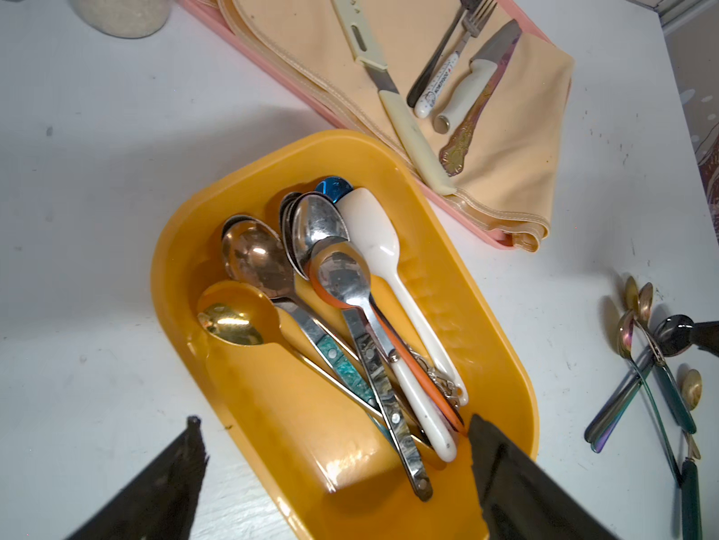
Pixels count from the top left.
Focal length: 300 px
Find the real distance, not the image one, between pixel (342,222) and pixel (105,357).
It comes to 169 millimetres.
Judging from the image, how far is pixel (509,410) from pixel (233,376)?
I'd say 194 millimetres.
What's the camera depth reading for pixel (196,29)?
Its depth is about 220 millimetres.
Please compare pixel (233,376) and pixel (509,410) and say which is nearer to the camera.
Pixel (233,376) sits closer.
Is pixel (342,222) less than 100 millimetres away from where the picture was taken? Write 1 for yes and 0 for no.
0
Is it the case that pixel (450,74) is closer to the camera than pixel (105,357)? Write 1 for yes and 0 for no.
0
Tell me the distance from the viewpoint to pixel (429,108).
I'd estimate 286 millimetres.
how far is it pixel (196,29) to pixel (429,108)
That's roughly 204 millimetres.
